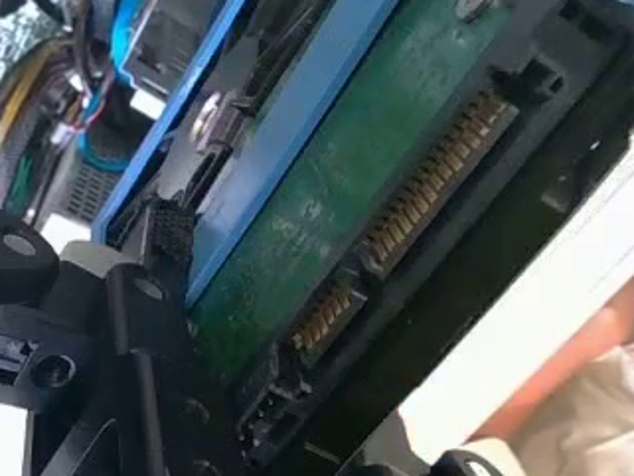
(1) How far does the spot at (593, 368) lie from the point of view of this shot (cm)?
Solution: ~81.9 cm
(2) What depth does the camera see the spot at (356, 190) at (cm)?
Solution: ~10.6 cm
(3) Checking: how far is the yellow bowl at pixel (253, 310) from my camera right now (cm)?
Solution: no yellow bowl visible
(4) Find any disk and give the pixel.
Solution: (352, 212)
